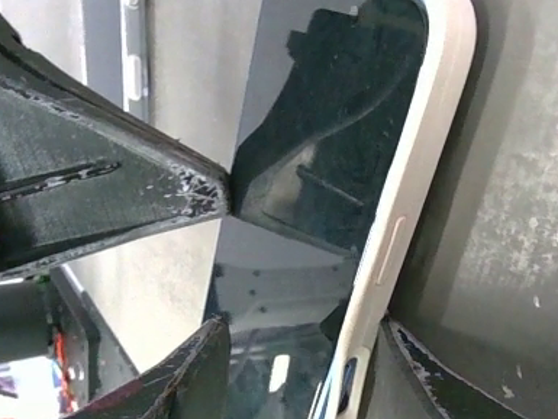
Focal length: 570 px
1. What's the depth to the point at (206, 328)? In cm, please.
13.3 centimetres
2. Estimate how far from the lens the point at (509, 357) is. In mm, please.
116 millimetres
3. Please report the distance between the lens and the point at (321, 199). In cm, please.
14.3 centimetres
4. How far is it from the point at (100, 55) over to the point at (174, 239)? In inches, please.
4.3 inches
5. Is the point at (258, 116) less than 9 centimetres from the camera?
no
